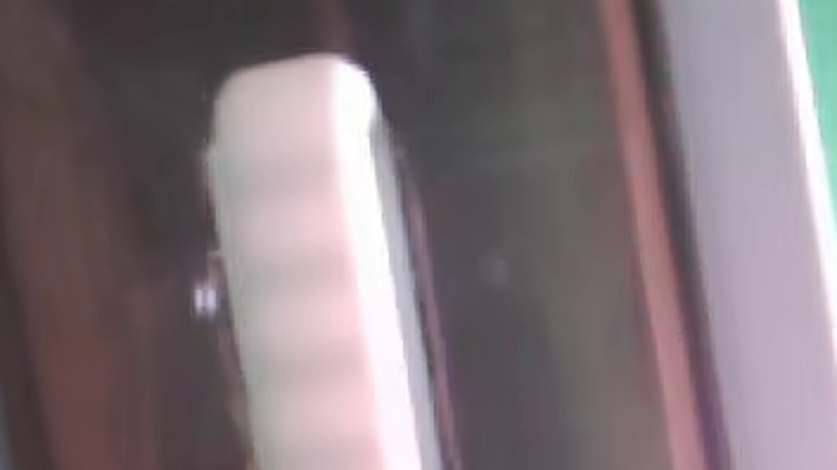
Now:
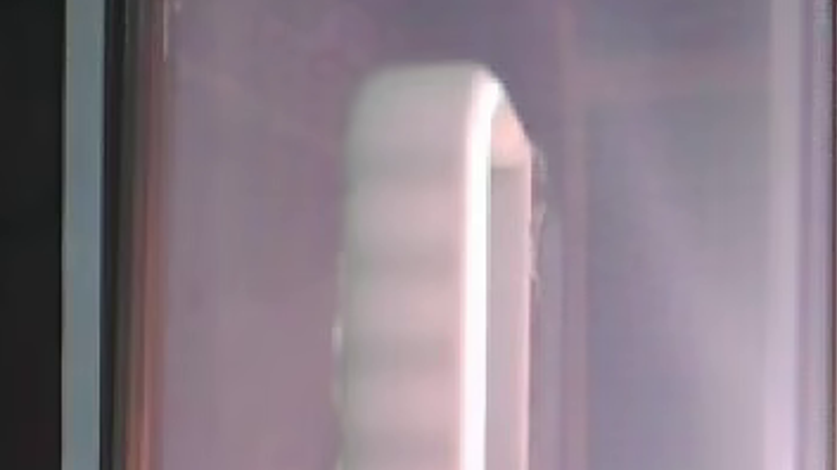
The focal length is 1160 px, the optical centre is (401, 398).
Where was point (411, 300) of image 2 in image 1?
moved
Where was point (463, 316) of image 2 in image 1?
moved
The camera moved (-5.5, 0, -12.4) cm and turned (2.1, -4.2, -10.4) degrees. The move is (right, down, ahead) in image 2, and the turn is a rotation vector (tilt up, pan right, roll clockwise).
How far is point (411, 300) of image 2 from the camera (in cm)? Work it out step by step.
Match in image 1: it moved, so can't triangulate
Depth by eye ≈ 9.5 cm
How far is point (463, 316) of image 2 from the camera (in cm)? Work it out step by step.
Match in image 1: it moved, so can't triangulate
Depth by eye ≈ 9.4 cm
